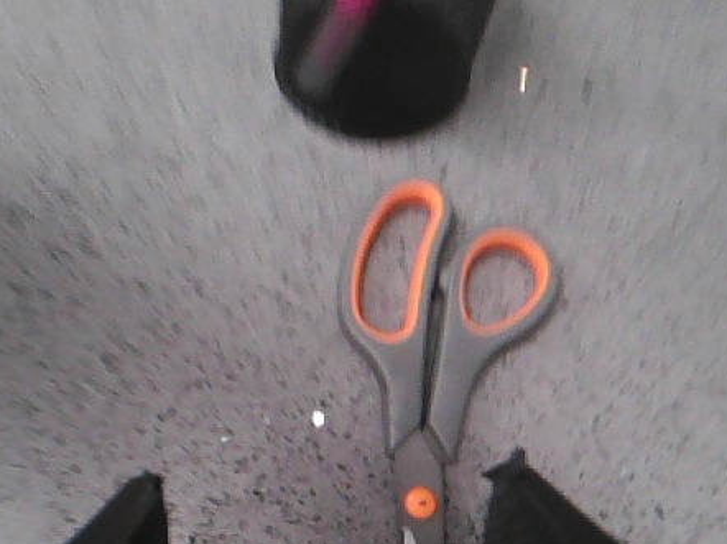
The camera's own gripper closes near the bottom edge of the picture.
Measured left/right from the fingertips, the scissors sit 1.4 inches right.
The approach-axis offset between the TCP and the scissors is 6.5 inches.
